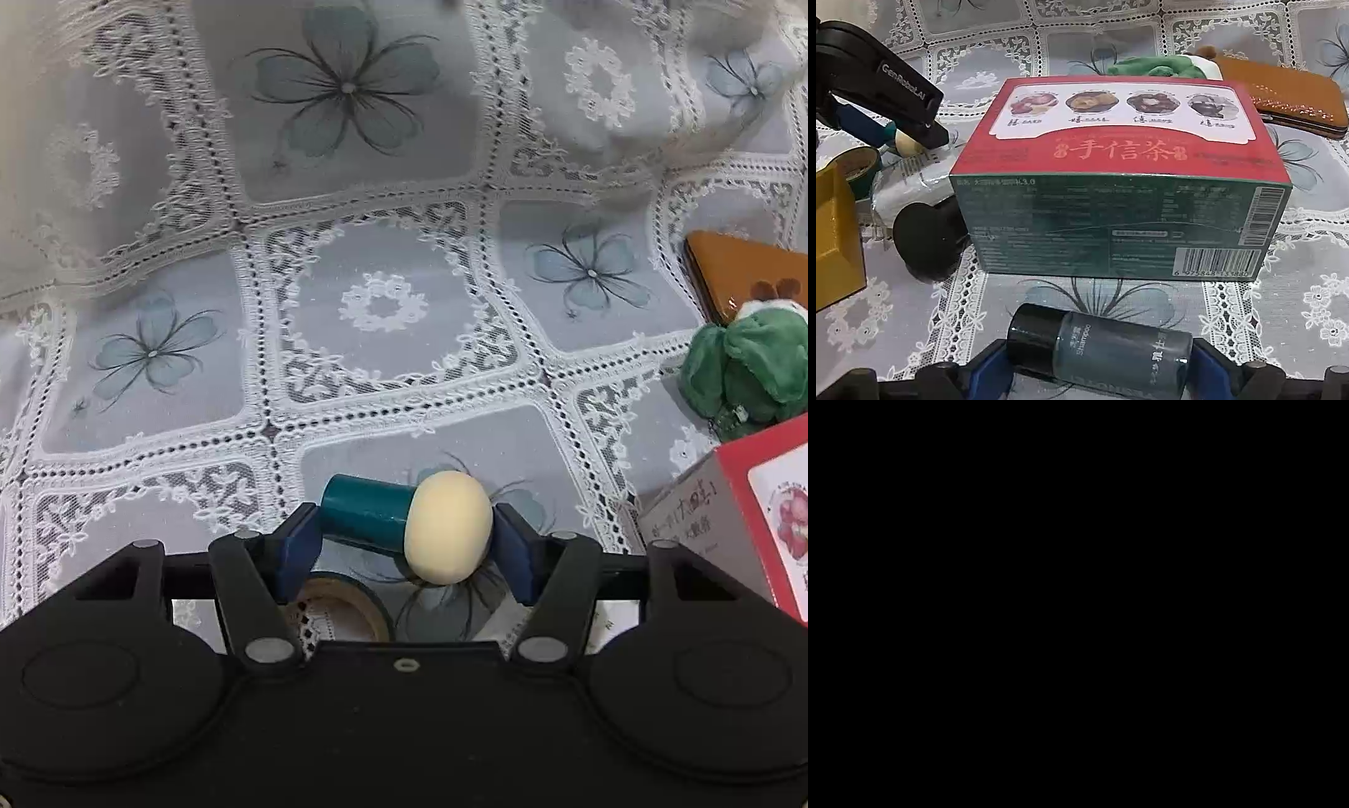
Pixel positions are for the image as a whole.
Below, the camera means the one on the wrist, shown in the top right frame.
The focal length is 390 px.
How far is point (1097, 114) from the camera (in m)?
0.169
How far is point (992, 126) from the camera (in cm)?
16.7
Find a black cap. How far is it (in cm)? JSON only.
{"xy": [1033, 341], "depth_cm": 12.5}
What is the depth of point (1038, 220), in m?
0.158
